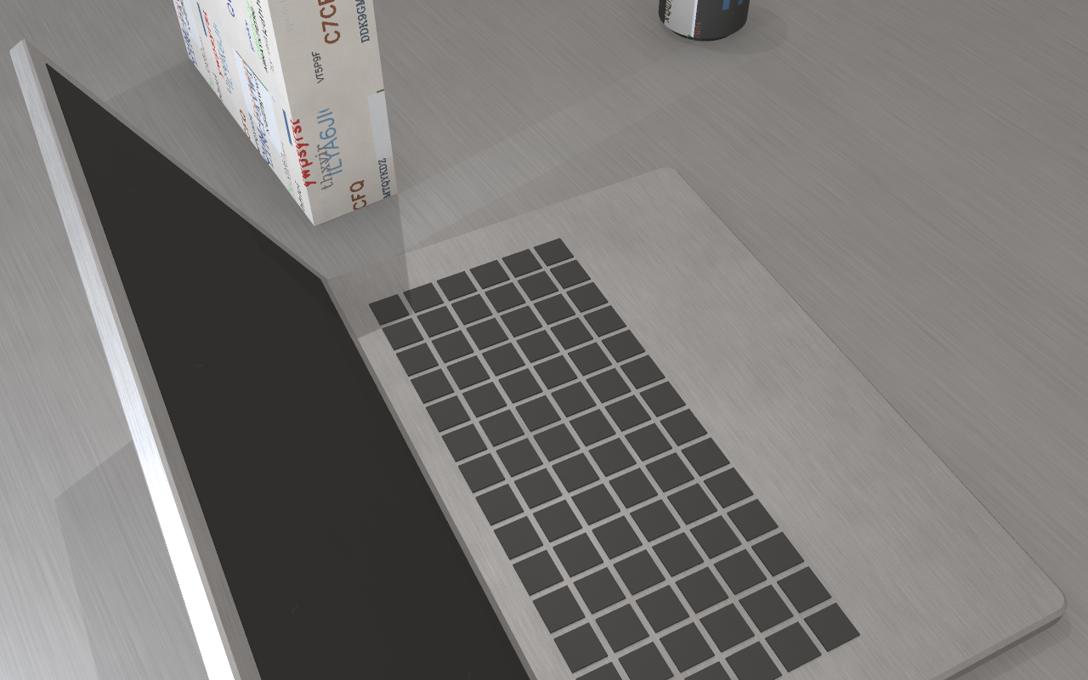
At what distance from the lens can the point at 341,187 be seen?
61.7 cm

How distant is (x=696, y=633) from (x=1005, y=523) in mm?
158

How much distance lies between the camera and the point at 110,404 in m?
0.539

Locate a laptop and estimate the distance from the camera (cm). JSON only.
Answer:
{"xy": [516, 444], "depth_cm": 50.6}

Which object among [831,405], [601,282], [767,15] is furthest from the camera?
[767,15]

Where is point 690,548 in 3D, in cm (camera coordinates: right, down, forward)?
(6.3, 8.9, 46.9)

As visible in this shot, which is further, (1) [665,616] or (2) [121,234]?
(1) [665,616]

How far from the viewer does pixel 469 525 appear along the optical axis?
1.568 feet

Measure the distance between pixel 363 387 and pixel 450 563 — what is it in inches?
4.06

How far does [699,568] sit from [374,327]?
20.5 cm

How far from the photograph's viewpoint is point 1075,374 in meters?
0.551

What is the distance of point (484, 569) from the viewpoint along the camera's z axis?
464 mm

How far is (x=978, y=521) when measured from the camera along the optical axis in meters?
0.479

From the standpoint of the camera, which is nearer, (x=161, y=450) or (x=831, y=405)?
(x=161, y=450)

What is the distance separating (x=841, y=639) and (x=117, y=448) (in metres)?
0.338

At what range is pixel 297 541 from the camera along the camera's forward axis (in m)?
0.325

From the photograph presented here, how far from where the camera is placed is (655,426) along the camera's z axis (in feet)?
1.684

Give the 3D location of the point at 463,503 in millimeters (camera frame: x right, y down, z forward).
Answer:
(-35, 72, 486)
